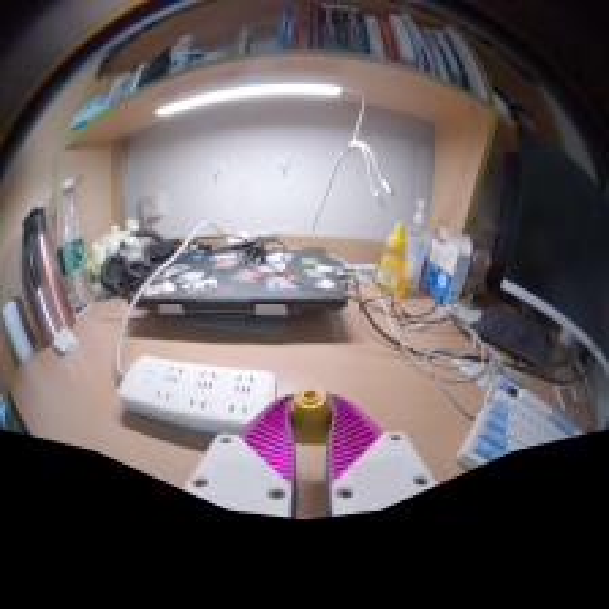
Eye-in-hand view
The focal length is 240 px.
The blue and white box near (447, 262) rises 0.141 m from the tabletop.
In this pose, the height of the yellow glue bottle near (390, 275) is 0.131 m.
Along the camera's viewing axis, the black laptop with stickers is 0.385 m out.
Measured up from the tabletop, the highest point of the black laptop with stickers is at 0.063 m.
